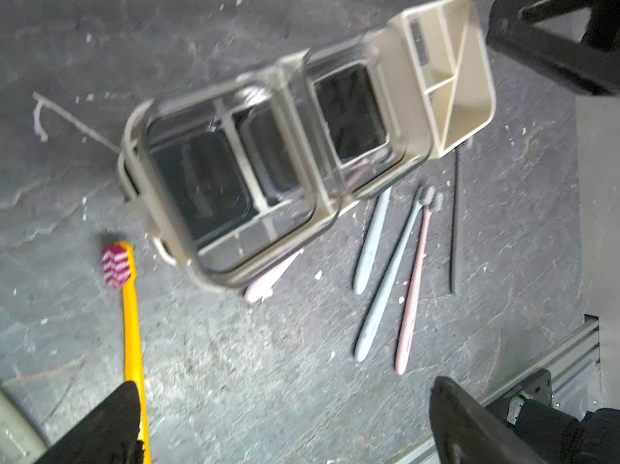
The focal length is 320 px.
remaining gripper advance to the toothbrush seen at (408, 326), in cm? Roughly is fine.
About 19 centimetres
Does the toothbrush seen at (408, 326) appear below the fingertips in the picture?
No
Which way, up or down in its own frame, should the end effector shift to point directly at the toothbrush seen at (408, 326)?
Down
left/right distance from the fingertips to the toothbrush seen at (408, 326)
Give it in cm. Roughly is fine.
Right by 13 centimetres
